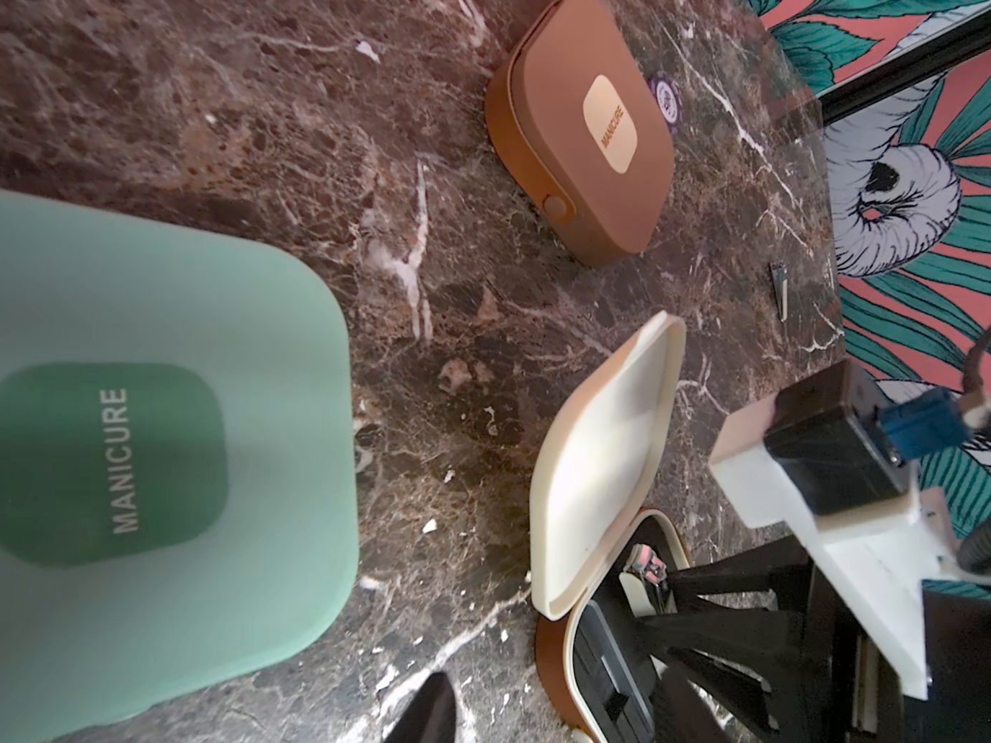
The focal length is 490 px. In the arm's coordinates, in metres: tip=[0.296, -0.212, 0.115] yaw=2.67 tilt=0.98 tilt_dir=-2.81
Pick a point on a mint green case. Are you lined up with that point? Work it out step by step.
Mint green case: pixel (114, 488)
Where the gripper would land, going straight down: (339, 618)
Offset right in the image ≈ -0.064 m
Offset up in the image ≈ 0.038 m
Image right, in the arm's axes = (cos(yaw), sin(yaw)) = (cos(2.67), sin(2.67)) = (-0.891, 0.454)
Image up, in the arm's axes = (-sin(yaw), cos(yaw)) = (-0.454, -0.891)
Move = offset right × image right + offset up × image up = -0.064 × (-0.891, 0.454) + 0.038 × (-0.454, -0.891) = (0.040, -0.063) m
Goal = tip + move = (0.296, -0.212) + (0.040, -0.063) = (0.336, -0.275) m
Distance to move = √(0.040² + (-0.063)²) = 0.075 m
Lined up (within 0.02 m)? 0.075 ≥ 0.02, so no
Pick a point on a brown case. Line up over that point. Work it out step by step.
Brown case: pixel (575, 121)
Where the gripper would land, going straight down: (339, 618)
Offset right in the image ≈ 0.082 m
Offset up in the image ≈ 0.206 m
Image right, in the arm's axes = (cos(yaw), sin(yaw)) = (cos(2.67), sin(2.67)) = (-0.891, 0.454)
Image up, in the arm's axes = (-sin(yaw), cos(yaw)) = (-0.454, -0.891)
Move = offset right × image right + offset up × image up = 0.082 × (-0.891, 0.454) + 0.206 × (-0.454, -0.891) = (-0.167, -0.146) m
Goal = tip + move = (0.296, -0.212) + (-0.167, -0.146) = (0.129, -0.358) m
Distance to move = √((-0.167)² + (-0.146)²) = 0.222 m
Lined up before moving (within 0.02 m)? 0.222 ≥ 0.02, so no
